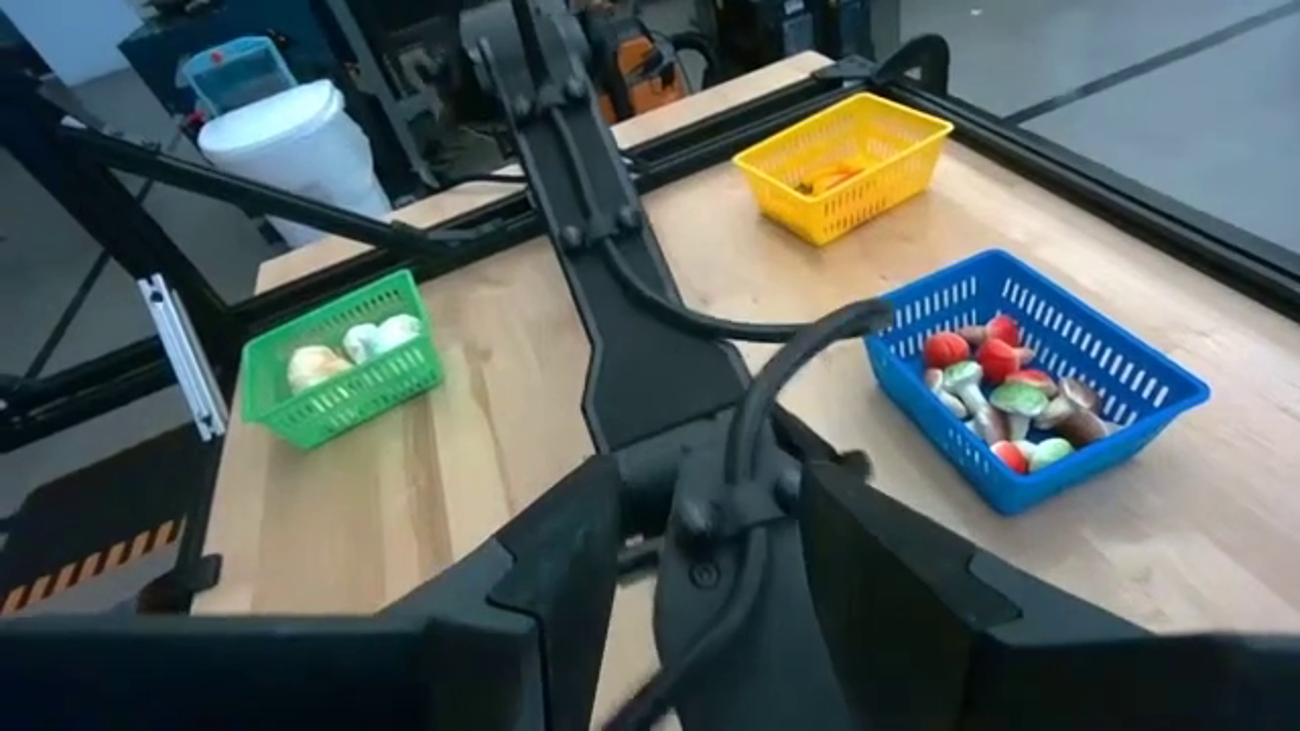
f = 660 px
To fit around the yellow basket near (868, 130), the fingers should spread 16.1 cm.
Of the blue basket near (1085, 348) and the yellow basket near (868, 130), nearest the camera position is the blue basket.
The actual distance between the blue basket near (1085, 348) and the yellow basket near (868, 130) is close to 32.7 cm.
